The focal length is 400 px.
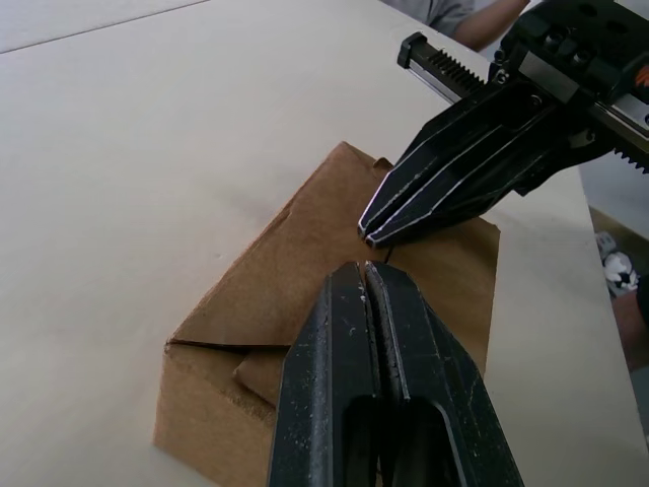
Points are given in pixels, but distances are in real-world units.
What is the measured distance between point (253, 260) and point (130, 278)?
0.240 ft

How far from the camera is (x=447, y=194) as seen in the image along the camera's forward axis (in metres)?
0.114

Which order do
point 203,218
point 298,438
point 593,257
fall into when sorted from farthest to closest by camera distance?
point 593,257, point 203,218, point 298,438

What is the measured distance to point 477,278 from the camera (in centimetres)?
12.3

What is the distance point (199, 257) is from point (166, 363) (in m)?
0.090

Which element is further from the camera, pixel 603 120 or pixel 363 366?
pixel 603 120

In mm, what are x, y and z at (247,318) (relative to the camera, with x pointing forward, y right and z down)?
(92, -18, 18)

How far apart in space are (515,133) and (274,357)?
96 mm

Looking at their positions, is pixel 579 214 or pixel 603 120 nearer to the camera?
pixel 603 120

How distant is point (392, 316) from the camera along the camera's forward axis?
0.070m

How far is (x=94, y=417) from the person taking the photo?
0.113 metres

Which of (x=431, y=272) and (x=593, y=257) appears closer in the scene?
(x=431, y=272)

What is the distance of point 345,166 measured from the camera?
0.440 feet

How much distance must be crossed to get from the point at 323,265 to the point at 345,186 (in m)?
0.032

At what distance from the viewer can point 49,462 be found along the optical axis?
0.103 metres

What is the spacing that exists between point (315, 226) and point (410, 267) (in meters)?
0.030

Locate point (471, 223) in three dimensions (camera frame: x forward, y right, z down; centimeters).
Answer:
(13.5, 5.0, -0.5)

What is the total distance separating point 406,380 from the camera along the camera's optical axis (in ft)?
0.191

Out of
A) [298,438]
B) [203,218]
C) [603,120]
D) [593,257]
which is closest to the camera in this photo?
[298,438]

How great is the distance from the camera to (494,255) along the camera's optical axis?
131 millimetres

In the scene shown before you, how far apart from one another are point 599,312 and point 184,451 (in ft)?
0.834

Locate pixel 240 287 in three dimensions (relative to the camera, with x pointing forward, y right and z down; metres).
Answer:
(0.097, -0.020, 0.012)

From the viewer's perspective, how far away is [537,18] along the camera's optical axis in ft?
0.388
